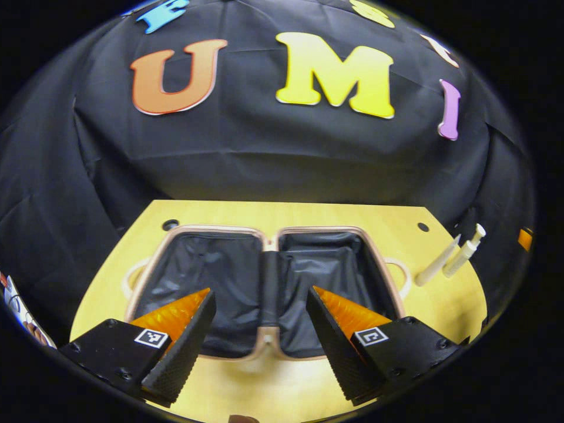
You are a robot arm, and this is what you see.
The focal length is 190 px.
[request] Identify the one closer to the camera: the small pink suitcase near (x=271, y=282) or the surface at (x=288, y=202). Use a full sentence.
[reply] Between the small pink suitcase near (x=271, y=282) and the surface at (x=288, y=202), the one more in the foreground is the small pink suitcase near (x=271, y=282).
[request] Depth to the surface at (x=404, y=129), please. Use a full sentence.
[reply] The surface at (x=404, y=129) appears at a camera distance of 41.4 centimeters.
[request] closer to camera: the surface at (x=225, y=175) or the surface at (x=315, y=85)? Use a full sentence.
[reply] When the surface at (x=225, y=175) and the surface at (x=315, y=85) are compared by distance to the camera, the closer is the surface at (x=315, y=85).
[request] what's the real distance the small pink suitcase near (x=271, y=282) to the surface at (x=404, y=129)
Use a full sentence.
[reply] Between the small pink suitcase near (x=271, y=282) and the surface at (x=404, y=129), the distance is 57.4 centimeters.
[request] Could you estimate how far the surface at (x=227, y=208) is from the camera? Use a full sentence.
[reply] The depth of the surface at (x=227, y=208) is 54.2 centimeters.
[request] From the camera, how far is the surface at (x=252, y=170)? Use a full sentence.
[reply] From where the picture was taken, the surface at (x=252, y=170) is about 49.2 centimeters away.
